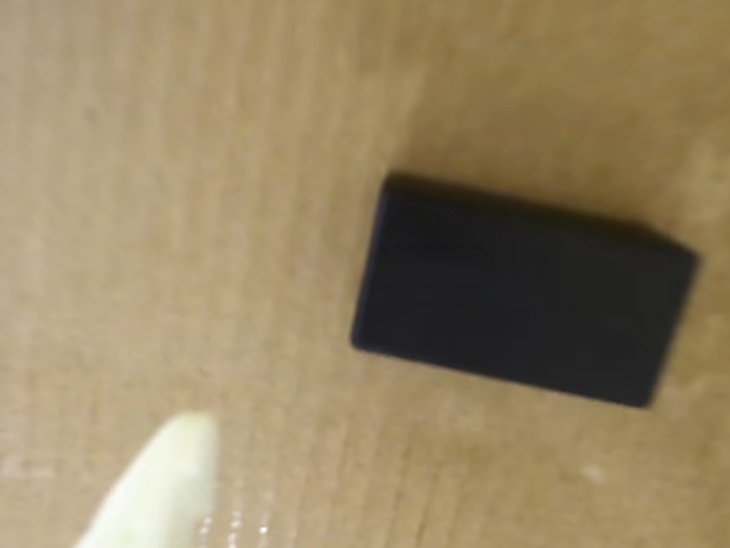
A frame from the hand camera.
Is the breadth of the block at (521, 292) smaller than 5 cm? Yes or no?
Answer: Yes.
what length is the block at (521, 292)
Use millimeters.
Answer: Around 36 mm.
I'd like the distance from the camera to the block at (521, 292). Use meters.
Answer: Around 0.144 m.
